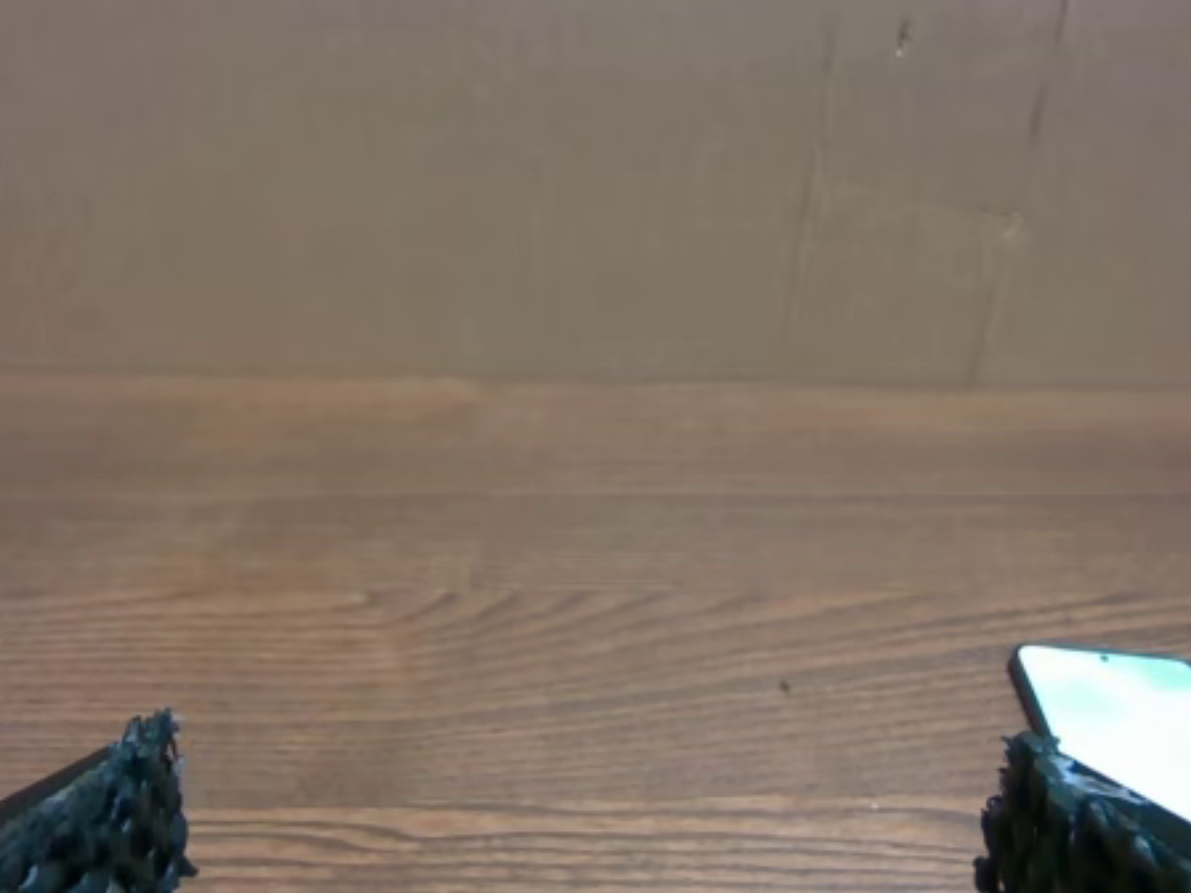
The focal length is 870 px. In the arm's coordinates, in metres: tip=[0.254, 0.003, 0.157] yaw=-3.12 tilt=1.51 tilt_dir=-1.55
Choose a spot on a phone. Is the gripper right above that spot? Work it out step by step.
Phone: pixel (1133, 713)
Spot straight below the gripper: below the picture
Error right in the picture ~ 0.215 m
Error up in the picture ~ 0.180 m
Picture right, in the arm's axes = (cos(yaw), sin(yaw)) = (cos(-3.12), sin(-3.12)) = (-1.000, -0.022)
Picture up, in the arm's axes = (-sin(yaw), cos(yaw)) = (0.022, -1.000)
Move = error right * picture right + error up * picture up = 0.215 * (-1.000, -0.022) + 0.180 * (0.022, -1.000) = (-0.211, -0.185) m
Goal = tip + move = (0.254, 0.003) + (-0.211, -0.185) = (0.043, -0.182) m
Distance to move = sqrt((-0.211)**2 + (-0.185)**2) = 0.281 m
Lined up (within 0.02 m)? 0.281 >= 0.02, so no
